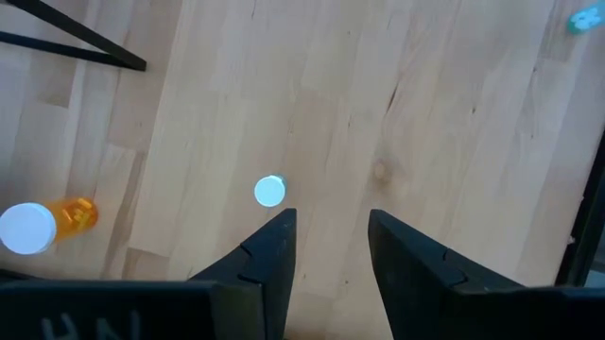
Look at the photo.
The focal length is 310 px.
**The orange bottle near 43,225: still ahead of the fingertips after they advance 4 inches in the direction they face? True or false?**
True.

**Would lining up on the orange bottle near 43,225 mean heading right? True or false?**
False.

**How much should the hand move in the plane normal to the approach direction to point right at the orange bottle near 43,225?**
9.5 inches to the left, then 3.1 inches down.

